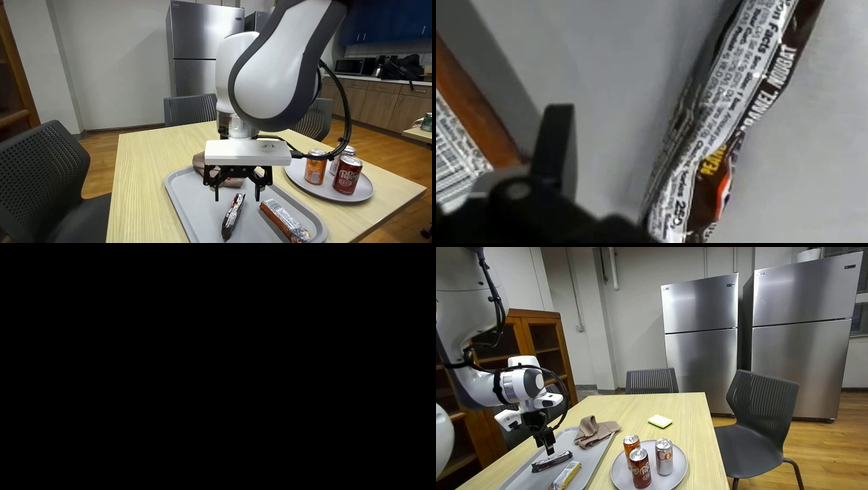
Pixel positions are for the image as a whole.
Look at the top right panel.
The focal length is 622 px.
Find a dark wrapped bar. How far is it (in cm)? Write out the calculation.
Pixel: (731, 87)
Edge pixels: (697, 57), (778, 97)
Apparent span = sqrt((778 - 697)^2 + (97 - 57)^2) = 90 px
Actual span ≈ 3.1 cm
Depth = focal length * actual span / apparent span = 622 * 3.1 / 90 = 21.4 cm
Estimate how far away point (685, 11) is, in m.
0.228
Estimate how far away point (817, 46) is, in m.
0.231
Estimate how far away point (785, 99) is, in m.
0.238
